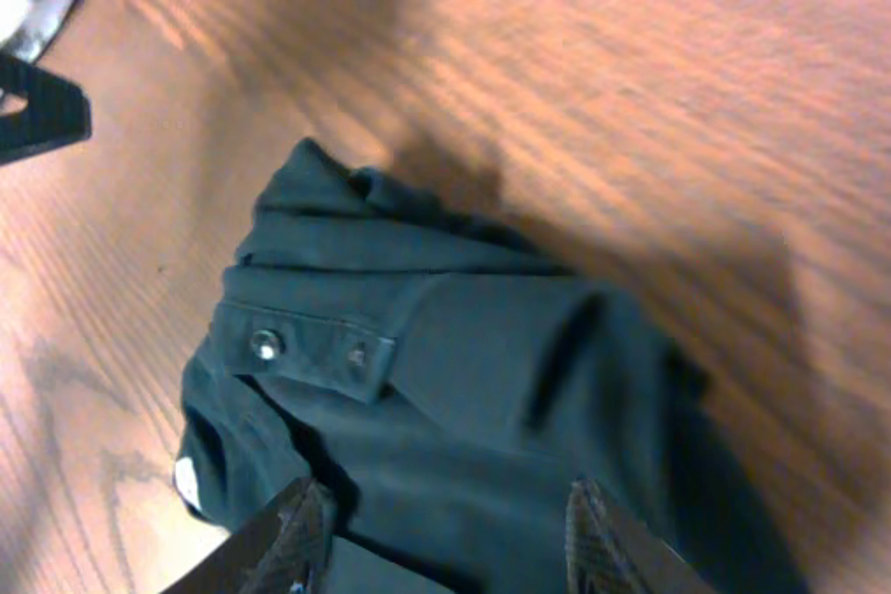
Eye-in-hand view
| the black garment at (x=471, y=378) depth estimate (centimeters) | 17.0 |
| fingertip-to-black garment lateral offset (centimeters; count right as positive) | 0.8 |
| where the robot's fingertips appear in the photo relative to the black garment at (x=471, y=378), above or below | below |
